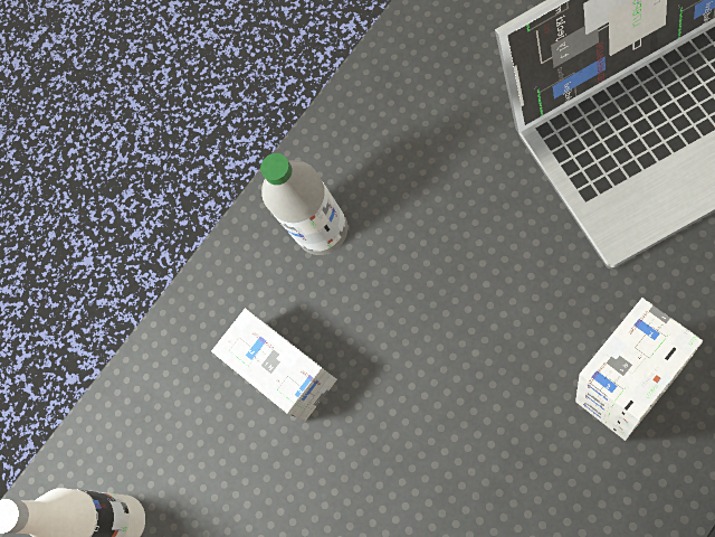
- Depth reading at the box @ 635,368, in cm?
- 77.2 centimetres.
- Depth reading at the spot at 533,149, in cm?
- 102.1 centimetres.
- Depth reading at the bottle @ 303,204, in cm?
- 92.0 centimetres.
